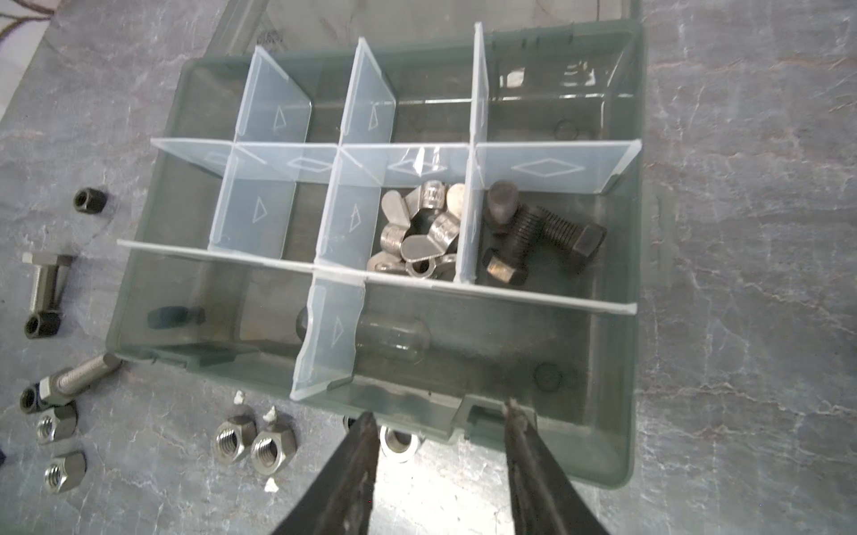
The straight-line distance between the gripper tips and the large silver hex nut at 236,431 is 179 millimeters.
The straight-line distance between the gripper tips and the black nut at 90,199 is 383 millimeters.
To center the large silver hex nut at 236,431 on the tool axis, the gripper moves 132 millimeters to the left and 99 millimeters down.
